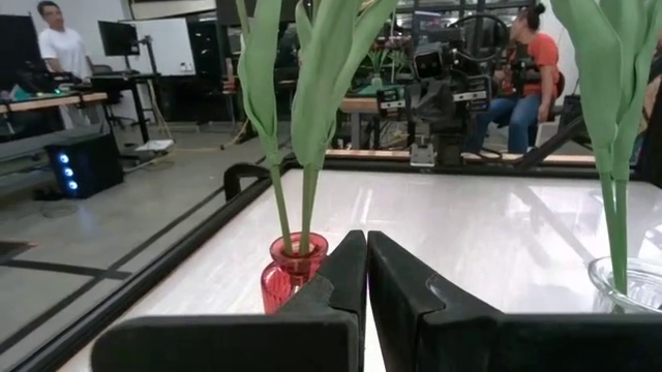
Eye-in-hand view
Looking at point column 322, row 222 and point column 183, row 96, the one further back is point column 183, row 96.
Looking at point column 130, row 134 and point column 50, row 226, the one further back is point column 130, row 134.
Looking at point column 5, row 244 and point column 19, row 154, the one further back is point column 19, row 154.
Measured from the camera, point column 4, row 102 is 2.45 metres away.
